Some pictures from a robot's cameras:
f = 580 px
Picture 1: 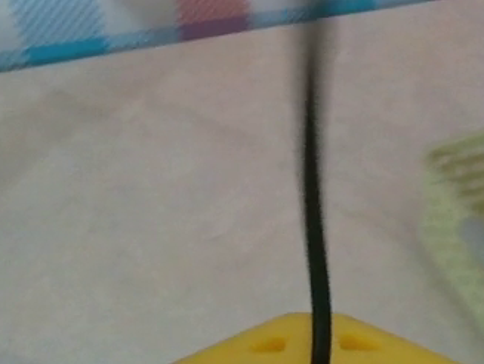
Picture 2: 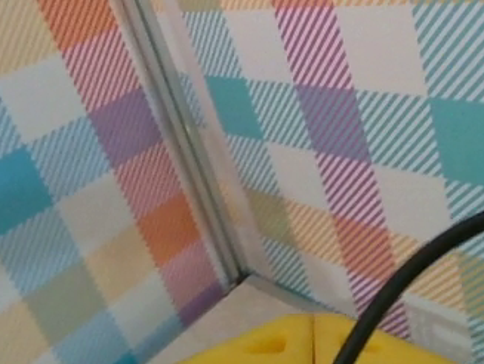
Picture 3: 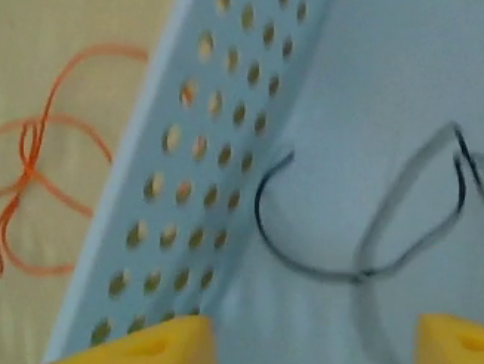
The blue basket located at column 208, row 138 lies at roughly 189 millimetres from the camera.
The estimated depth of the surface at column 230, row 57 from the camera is 188 millimetres.
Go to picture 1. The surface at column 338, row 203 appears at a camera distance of 452 millimetres.
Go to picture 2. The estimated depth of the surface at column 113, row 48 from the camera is 784 millimetres.
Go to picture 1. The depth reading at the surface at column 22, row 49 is 667 millimetres.
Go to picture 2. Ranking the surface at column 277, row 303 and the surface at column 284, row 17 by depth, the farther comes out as the surface at column 277, row 303.
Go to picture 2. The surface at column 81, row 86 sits 770 millimetres from the camera.
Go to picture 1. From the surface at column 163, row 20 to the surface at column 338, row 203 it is 353 millimetres.
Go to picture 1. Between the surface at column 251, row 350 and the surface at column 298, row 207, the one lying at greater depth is the surface at column 298, row 207.
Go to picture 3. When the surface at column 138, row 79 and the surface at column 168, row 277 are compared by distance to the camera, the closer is the surface at column 168, row 277.
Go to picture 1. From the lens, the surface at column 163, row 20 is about 684 millimetres away.
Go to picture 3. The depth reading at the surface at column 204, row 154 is 190 millimetres.
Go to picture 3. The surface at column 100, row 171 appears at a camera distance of 270 millimetres.
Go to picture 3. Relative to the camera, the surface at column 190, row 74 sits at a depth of 171 millimetres.
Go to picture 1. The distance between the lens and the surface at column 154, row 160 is 501 millimetres.
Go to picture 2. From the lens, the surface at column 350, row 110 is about 594 millimetres away.
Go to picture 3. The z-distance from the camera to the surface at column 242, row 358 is 230 millimetres.
